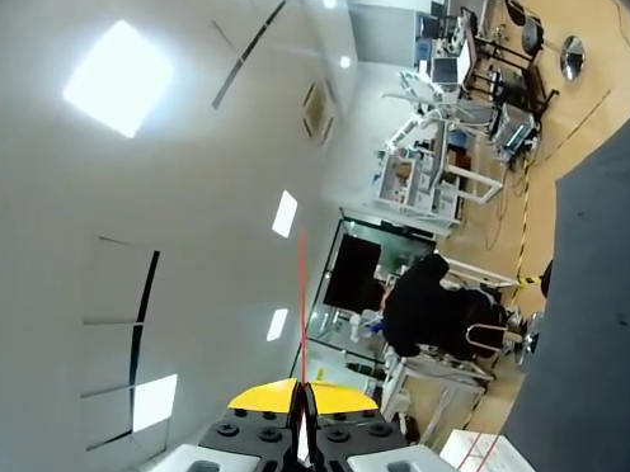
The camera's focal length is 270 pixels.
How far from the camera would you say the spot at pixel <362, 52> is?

4.93 meters.

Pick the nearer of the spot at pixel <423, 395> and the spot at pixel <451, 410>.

The spot at pixel <451, 410>.

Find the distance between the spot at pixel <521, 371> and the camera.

1.11 meters.

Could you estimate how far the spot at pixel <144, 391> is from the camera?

1.77 meters.

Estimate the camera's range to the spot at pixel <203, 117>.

1.90 meters.

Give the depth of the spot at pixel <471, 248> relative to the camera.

3.04 meters.

